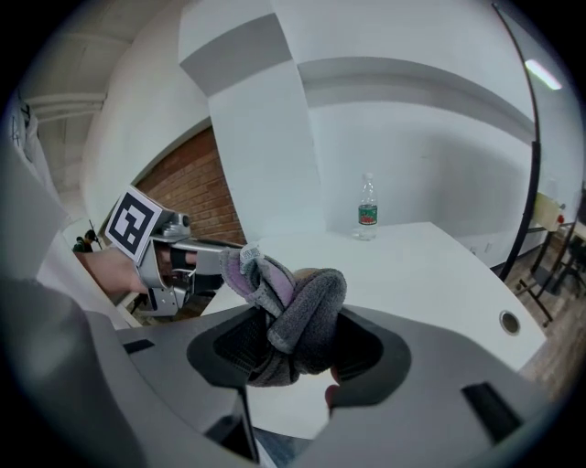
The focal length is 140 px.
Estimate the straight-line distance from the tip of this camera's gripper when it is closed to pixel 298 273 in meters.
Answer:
0.214

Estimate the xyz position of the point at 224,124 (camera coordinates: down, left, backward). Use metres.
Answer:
(-0.475, 0.307, -0.464)

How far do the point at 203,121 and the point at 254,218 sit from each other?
23.70 inches

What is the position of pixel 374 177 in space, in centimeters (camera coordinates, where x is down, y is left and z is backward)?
(-28.9, -40.1, -61.6)

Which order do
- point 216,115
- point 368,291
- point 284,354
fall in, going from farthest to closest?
point 216,115, point 368,291, point 284,354

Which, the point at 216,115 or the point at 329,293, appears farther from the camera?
the point at 216,115

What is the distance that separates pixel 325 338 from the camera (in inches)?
3.00

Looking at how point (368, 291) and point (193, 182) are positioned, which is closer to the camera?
point (368, 291)

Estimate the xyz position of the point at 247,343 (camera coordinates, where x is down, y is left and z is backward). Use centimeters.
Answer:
(6.9, 3.1, -7.2)

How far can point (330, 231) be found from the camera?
1.912ft

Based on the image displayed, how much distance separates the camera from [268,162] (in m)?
0.511

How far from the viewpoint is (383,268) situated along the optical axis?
1.072 feet

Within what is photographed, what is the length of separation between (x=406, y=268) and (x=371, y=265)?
97 mm

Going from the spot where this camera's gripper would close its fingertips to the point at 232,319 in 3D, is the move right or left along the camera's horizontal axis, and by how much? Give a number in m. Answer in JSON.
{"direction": "left", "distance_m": 0.031}

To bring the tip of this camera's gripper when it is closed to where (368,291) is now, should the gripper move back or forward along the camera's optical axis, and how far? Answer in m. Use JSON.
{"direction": "forward", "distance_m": 0.171}

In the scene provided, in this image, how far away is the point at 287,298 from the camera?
0.090m

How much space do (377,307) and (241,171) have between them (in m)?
0.663

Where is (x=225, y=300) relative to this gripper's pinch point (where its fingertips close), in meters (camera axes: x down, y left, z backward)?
(0.132, 0.189, -0.235)

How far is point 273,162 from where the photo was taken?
0.508 m

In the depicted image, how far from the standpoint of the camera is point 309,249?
0.488m

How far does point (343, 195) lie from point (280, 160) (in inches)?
14.67

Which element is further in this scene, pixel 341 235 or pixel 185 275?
pixel 341 235

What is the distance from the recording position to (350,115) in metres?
0.511

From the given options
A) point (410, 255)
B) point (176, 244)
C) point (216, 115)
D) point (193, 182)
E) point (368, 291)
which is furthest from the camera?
point (193, 182)

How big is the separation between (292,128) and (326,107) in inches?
10.94

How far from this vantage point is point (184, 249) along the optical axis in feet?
0.446

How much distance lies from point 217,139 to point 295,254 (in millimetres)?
610
